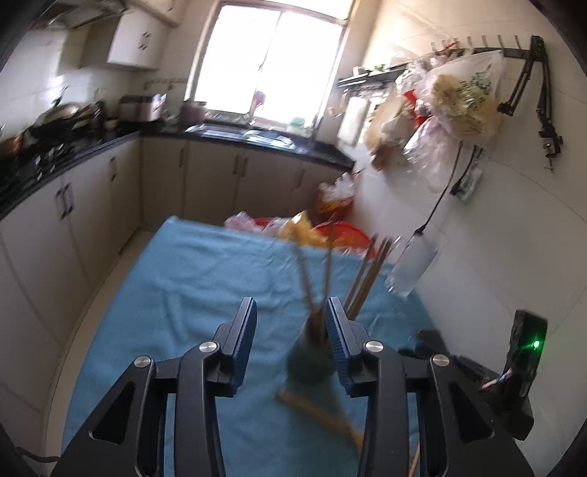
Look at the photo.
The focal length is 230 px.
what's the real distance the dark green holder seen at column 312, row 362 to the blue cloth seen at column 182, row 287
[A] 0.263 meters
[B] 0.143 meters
[A]
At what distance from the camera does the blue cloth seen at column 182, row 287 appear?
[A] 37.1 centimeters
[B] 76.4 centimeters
[A]
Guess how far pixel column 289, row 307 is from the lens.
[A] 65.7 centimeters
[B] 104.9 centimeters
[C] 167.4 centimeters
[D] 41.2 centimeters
[D]
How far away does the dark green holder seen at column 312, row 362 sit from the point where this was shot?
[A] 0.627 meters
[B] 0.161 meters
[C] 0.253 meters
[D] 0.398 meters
[C]
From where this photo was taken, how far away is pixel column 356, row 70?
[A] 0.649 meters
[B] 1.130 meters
[B]
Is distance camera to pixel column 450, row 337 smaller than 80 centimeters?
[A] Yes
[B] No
[A]
